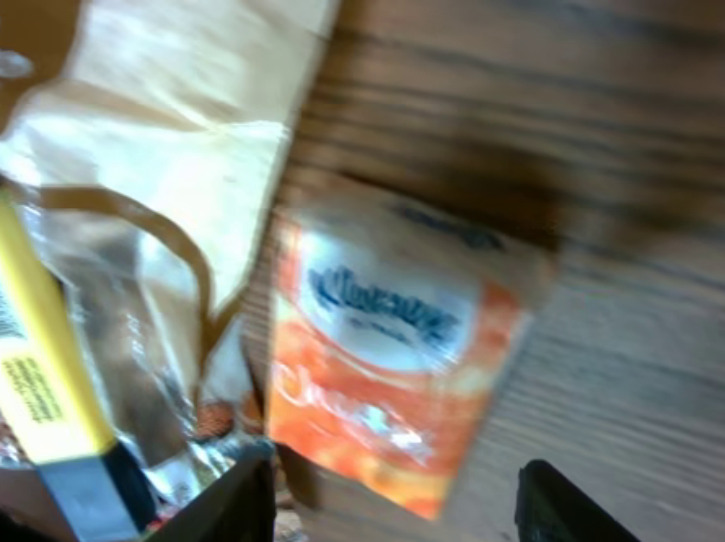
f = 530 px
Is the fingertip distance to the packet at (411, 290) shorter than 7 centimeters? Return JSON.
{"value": true}
